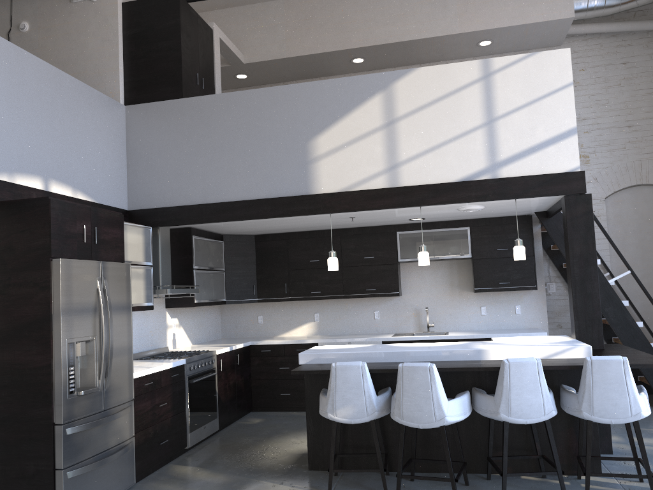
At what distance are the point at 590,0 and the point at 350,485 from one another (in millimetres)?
6338

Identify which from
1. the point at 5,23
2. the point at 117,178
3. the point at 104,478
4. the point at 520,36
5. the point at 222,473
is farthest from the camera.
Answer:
the point at 520,36

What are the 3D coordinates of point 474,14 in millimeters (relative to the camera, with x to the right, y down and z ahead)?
(1839, -2981, 7044)

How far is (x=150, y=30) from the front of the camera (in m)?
5.93

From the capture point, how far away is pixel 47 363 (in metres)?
3.72

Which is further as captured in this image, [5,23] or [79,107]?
[5,23]

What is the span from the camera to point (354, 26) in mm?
7368

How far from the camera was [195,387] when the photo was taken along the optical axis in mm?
5607

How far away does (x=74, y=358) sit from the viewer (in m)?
3.83

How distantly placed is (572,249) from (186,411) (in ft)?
12.5

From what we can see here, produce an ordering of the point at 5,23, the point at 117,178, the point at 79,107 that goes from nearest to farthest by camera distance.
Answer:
the point at 79,107 < the point at 117,178 < the point at 5,23

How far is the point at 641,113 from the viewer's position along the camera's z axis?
733 cm

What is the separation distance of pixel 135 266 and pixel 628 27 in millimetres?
6661

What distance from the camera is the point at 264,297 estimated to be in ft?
24.7

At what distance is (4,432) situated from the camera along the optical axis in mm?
3762

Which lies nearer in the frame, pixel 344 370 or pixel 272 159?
pixel 344 370

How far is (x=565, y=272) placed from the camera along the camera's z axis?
24.1 ft

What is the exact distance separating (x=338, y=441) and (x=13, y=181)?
322cm

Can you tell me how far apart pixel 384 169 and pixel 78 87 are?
2.89 m

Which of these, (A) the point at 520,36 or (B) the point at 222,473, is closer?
(B) the point at 222,473

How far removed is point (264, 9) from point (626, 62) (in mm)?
4846

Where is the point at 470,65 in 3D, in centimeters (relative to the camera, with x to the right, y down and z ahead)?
(131, -171, 515)

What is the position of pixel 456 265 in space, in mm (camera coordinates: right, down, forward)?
(1684, 147, 7339)
